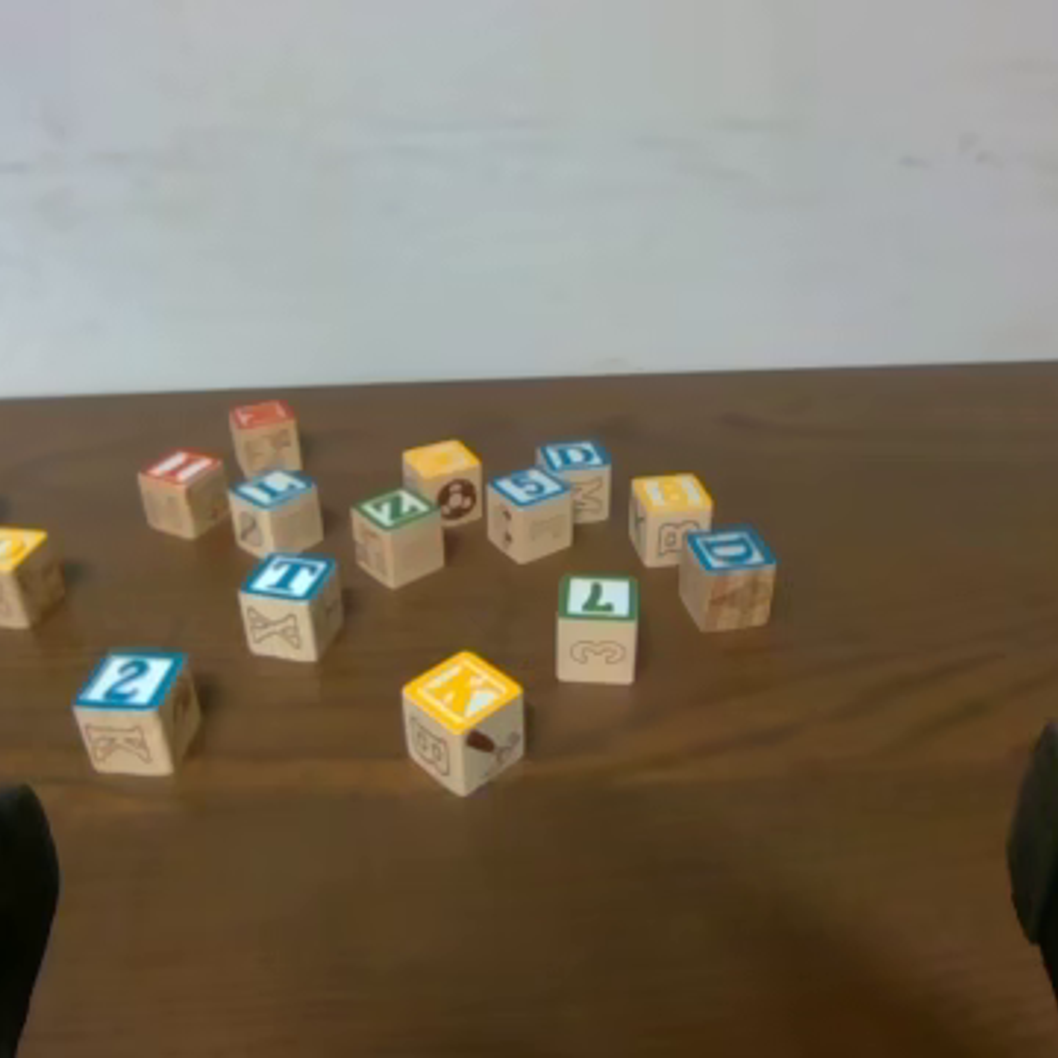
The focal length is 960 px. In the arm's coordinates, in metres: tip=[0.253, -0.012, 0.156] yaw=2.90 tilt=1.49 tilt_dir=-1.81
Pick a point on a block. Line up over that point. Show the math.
Block: at (459, 700)
Where the gripper would land: below the picture
Gap right in the picture ≈ -0.027 m
Gap up in the picture ≈ 0.180 m
Picture right, in the arm's axes = (cos(yaw), sin(yaw)) = (cos(2.90), sin(2.90)) = (-0.971, 0.239)
Picture up, in the arm's axes = (-sin(yaw), cos(yaw)) = (-0.239, -0.971)
Move = gap right × picture right + gap up × picture up = -0.027 × (-0.971, 0.239) + 0.180 × (-0.239, -0.971) = (-0.017, -0.181) m
Target = tip + move = (0.253, -0.012) + (-0.017, -0.181) = (0.236, -0.193) m
Distance to move = √((-0.017)² + (-0.181)²) = 0.182 m
Lined up before the move (within 0.02 m)? 0.182 ≥ 0.02, so no
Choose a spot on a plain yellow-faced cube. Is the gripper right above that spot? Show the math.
Plain yellow-faced cube: at (668, 509)
Where the gripper would land: below the picture
Gap right in the picture ≈ 0.058 m
Gap up in the picture ≈ 0.304 m
Picture right, in the arm's axes = (cos(yaw), sin(yaw)) = (cos(2.90), sin(2.90)) = (-0.971, 0.239)
Picture up, in the arm's axes = (-sin(yaw), cos(yaw)) = (-0.239, -0.971)
Move = gap right × picture right + gap up × picture up = 0.058 × (-0.971, 0.239) + 0.304 × (-0.239, -0.971) = (-0.129, -0.281) m
Target = tip + move = (0.253, -0.012) + (-0.129, -0.281) = (0.124, -0.293) m
Distance to move = √((-0.129)² + (-0.281)²) = 0.309 m
Lined up (within 0.02 m)? 0.309 ≥ 0.02, so no
